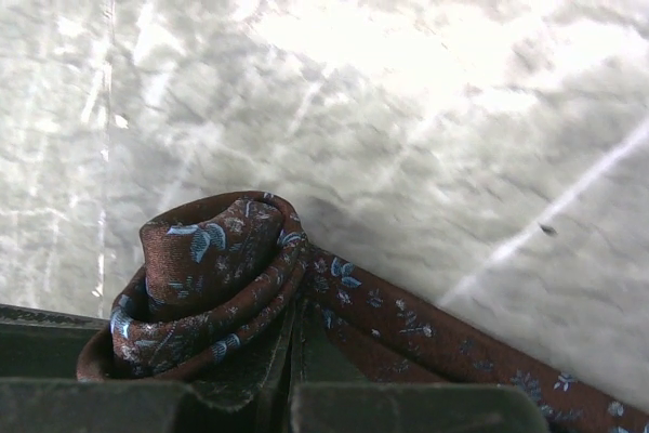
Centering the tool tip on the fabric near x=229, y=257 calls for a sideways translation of 1.3 cm left.
